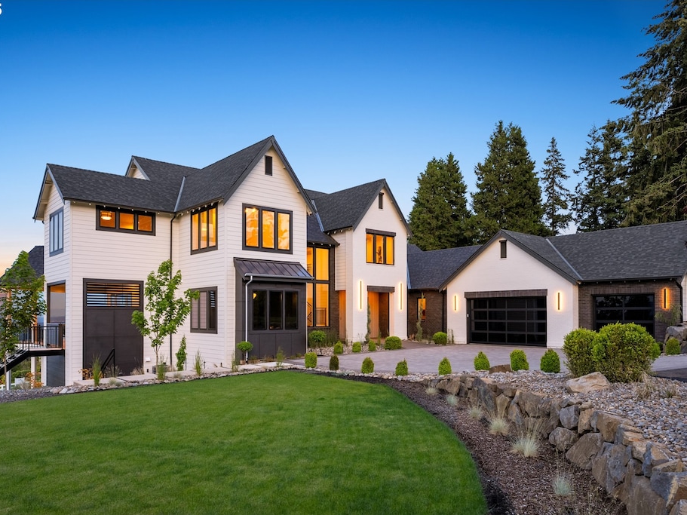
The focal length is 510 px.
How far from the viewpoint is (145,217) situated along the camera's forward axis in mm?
21109

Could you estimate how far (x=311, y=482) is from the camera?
21.1ft

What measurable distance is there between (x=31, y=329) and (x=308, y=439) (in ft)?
56.3

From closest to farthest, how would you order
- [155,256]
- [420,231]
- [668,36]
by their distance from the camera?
[155,256]
[668,36]
[420,231]

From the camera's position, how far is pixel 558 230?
171 feet

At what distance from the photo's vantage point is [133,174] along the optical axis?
25528 millimetres

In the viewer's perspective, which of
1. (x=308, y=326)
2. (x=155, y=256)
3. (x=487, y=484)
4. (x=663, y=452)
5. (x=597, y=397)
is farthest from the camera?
(x=308, y=326)

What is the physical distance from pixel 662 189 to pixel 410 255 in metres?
15.6

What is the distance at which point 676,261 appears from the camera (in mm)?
21742

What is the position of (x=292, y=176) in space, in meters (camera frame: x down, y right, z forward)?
(-3.47, -2.16, 21.80)

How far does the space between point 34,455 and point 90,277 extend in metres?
12.9

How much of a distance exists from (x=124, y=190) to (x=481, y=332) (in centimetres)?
1862

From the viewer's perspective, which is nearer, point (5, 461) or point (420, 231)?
point (5, 461)

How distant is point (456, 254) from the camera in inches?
1270

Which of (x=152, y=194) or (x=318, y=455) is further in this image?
(x=152, y=194)

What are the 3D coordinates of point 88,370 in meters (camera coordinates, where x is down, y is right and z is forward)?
(4.19, -9.44, 18.80)

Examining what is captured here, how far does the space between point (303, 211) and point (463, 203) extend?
111 feet

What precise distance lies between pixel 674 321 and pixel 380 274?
13.2 m

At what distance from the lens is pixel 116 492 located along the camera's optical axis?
606cm

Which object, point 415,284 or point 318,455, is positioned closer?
point 318,455

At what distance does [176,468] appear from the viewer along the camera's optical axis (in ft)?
22.7

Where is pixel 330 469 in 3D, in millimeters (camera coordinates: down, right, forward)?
(2862, -175, 6928)

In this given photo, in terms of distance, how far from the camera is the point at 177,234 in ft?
72.6
